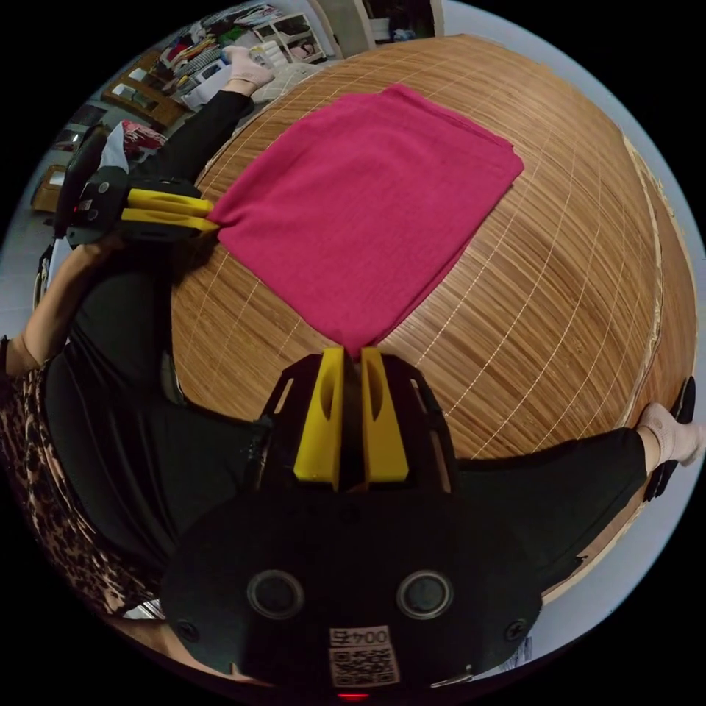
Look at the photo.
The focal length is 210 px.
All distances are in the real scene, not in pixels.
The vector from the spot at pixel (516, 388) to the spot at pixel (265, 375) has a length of 32 cm.
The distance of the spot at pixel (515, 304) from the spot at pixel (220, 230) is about 41 cm.
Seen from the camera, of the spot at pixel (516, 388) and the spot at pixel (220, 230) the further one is the spot at pixel (220, 230).
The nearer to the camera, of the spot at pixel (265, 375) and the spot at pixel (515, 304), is the spot at pixel (515, 304).
